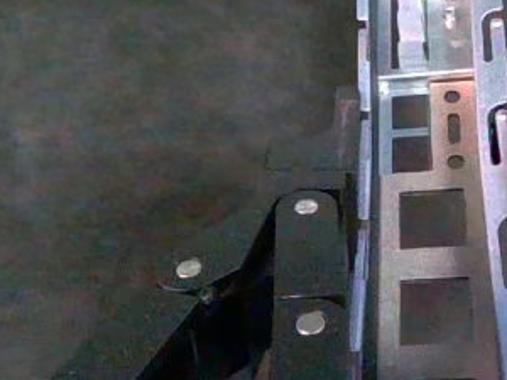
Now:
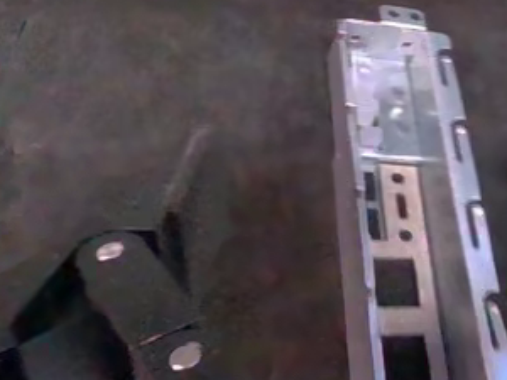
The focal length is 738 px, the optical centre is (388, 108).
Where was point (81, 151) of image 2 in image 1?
[81, 138]
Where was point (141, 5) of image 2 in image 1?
[126, 0]
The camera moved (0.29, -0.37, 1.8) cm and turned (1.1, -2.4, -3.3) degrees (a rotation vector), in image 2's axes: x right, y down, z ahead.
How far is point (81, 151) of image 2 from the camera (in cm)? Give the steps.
Same point in image 1: (81, 138)
Lens distortion: small
With the camera's turn undone = (81, 138) rotated by (-1.1, 2.4, 3.3) degrees = (115, 135)
Shift in x = 115 − 81 = 34 px
Pixels from centre = 115 − 388 = -273 px
Depth = (focal length × move right − pixels from centre × move ahead) / shift = (738 × 0.29 − (-273) × 1.8) / 34 = (214.02 − (-491.4)) / 34 = 705.42 / 34 = 20.7 cm
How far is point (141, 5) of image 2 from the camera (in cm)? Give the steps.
Same point in image 1: (126, 0)
Lens distortion: small
With the camera's turn undone = (126, 0) rotated by (-1.1, 2.4, 3.3) degrees = (167, 2)
Shift in x = 167 − 141 = 26 px
Pixels from centre = 167 − 388 = -221 px
Depth = (focal length × move right − pixels from centre × move ahead) / shift = (738 × 0.29 − (-221) × 1.8) / 26 = (214.02 − (-397.8)) / 26 = 611.82 / 26 = 23.5 cm
